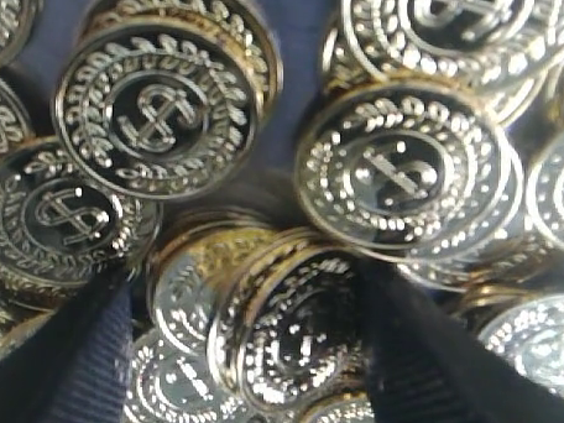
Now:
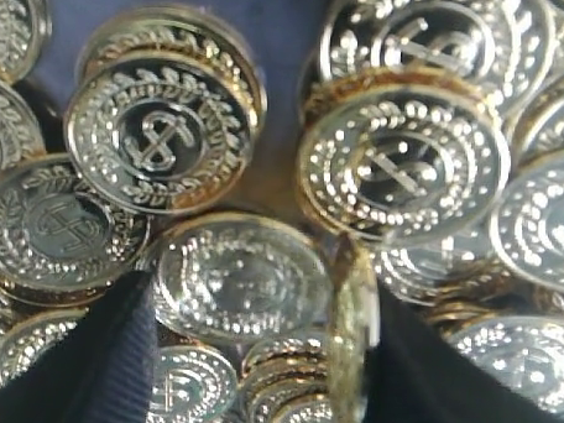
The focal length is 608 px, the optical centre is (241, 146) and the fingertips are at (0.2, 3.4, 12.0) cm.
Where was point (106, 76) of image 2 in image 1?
[98, 46]
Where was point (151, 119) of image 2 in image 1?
[148, 94]
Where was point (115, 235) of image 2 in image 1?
[122, 226]
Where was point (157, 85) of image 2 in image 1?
[154, 56]
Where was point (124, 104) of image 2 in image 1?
[118, 78]
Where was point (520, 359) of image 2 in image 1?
out of view
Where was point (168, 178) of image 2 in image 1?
[168, 160]
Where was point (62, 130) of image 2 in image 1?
[50, 110]
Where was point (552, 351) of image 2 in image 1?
out of view
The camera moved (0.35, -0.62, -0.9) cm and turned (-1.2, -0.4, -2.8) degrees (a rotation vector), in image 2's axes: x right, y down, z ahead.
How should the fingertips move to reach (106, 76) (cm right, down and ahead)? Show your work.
In image 1: (98, 46)
Lens distortion: small
Without the rotation = (98, 46) rotated by (1.2, 0.4, 2.8) degrees = (107, 26)
Shift in y = 26 - 76 = -50 px
Pixels from centre = 26 - 146 = -120 px
Depth = (focal length * move down - pixels from centre * move ahead) / shift = (608 * (-0.62) - (-120) * (-0.9)) / (-50) = (-376.96 - 108) / (-50) = -484.96 / (-50) = 9.7 cm
Right of the camera = (x - centre x) * depth / focal length = (106 - 241) * 9.7 / 608 = -2.2 cm
Down from the camera = (y - centre y) * depth / focal length = (76 - 146) * 9.7 / 608 = -1.1 cm
Offset = (right, down, depth) - fingertips = (-2.2, -1.1, 9.7) - (0.2, 3.4, 12.0) = (-2.4, -4.5, -2.3) cm
Is that point where the fingertips would close? no
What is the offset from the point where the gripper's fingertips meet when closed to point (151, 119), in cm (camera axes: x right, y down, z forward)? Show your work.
In image 1: (148, 94)
Lens distortion: small
Without the rotation = (148, 94) rotated by (1.2, 0.4, 2.8) degrees = (155, 77)
Shift in y = 77 - 119 = -42 px
Pixels from centre = 77 - 146 = -69 px
Depth = (focal length * move down - pixels from centre * move ahead) / shift = (608 * (-0.62) - (-69) * (-0.9)) / (-42) = (-376.96 - 62.1) / (-42) = -439.06 / (-42) = 10.5 cm
Right of the camera = (x - centre x) * depth / focal length = (151 - 241) * 10.5 / 608 = -1.6 cm
Down from the camera = (y - centre y) * depth / focal length = (119 - 146) * 10.5 / 608 = -0.5 cm
Offset = (right, down, depth) - fingertips = (-1.6, -0.5, 10.5) - (0.2, 3.4, 12.0) = (-1.8, -3.9, -1.5) cm
Is that point where the fingertips would close? no
